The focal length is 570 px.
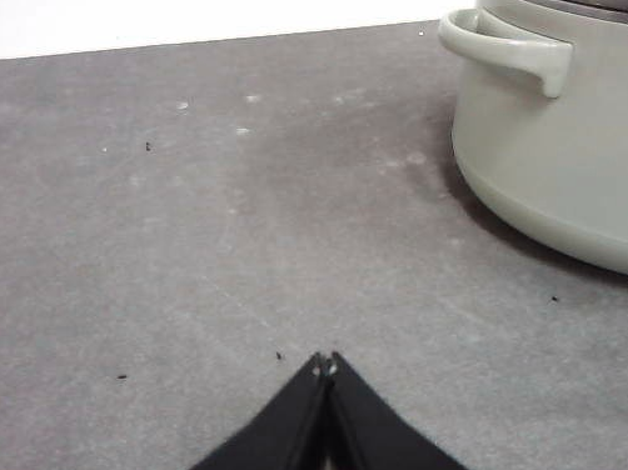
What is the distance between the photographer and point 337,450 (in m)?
0.107

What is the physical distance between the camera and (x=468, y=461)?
21.8 centimetres

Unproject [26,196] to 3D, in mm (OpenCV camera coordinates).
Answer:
(-199, -26, 401)

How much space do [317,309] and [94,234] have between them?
158 mm

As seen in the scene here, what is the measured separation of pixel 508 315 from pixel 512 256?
0.051 metres

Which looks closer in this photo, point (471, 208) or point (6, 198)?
point (471, 208)

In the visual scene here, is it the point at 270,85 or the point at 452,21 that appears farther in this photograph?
the point at 270,85

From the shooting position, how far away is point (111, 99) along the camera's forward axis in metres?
0.548

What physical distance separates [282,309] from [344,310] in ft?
0.107

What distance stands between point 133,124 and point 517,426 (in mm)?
400

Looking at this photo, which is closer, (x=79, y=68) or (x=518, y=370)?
(x=518, y=370)

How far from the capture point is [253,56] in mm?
643

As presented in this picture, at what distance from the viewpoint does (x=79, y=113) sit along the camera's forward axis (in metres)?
0.524

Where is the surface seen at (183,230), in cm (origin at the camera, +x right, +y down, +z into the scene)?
(-8.2, -0.3, 36.0)

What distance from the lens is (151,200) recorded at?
15.40 inches

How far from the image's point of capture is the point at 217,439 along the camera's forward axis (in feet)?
0.759

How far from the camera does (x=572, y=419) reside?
231 millimetres

